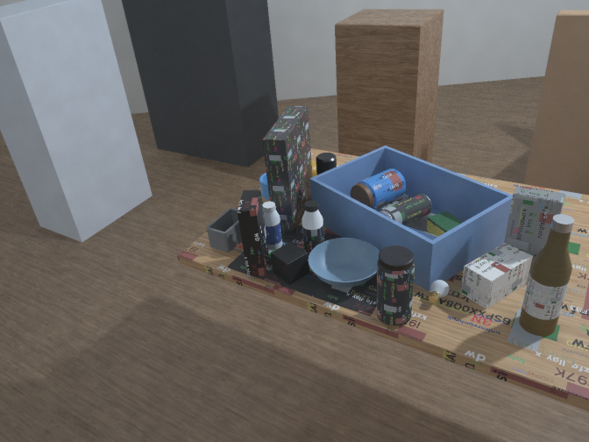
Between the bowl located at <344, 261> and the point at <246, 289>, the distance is forty-four inches.
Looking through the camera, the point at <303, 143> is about fifty inches away.
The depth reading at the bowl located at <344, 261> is forty-five inches.
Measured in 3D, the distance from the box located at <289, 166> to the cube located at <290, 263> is nine inches.
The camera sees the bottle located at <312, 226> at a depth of forty-four inches.
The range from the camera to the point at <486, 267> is thirty-nine inches.
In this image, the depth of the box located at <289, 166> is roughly forty-six inches.
